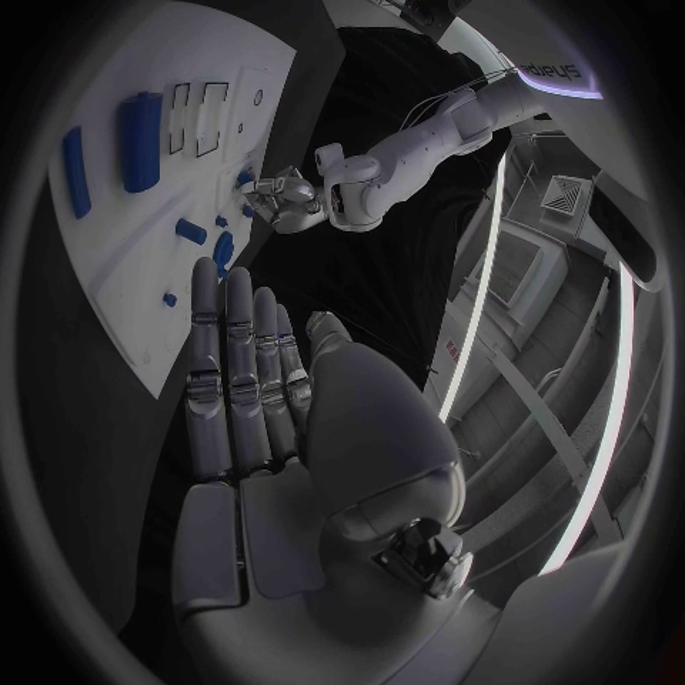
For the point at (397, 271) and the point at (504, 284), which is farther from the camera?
point at (504, 284)

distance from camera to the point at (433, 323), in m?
1.253

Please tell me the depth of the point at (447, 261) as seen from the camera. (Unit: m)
1.143

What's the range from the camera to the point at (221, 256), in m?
0.307

